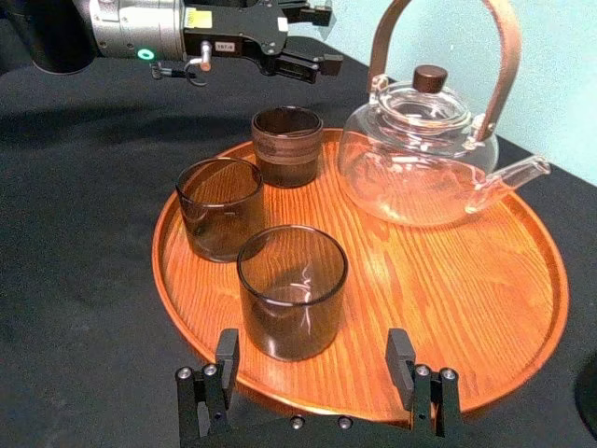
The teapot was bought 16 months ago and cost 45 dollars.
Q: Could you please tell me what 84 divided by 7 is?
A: 84 divided by 7 is 12.
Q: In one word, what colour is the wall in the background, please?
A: Blue
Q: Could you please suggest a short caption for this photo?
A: Tea set near robot grippers
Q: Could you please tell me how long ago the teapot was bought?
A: The teapot was bought 16 months ago.
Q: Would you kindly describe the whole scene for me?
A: A clear teapot with a wooden handle and three dark tinted cups sit on a round orange-brown tray. The tray rests on a dark surface, with a light blue wall behind it. A robotic arm with a gripper reaches in at the top left, and two dark gripper fingers are visible at the bottom.
Q: Measure the round orange-brown wooden tray at (449, 309) to point (49, 252), straight line.
A: approximately 0.325 meters
Q: Relative to point (99, 432), how far back does the round orange-brown wooden tray at (449, 309) sit?
A: approximately 0.065 meters
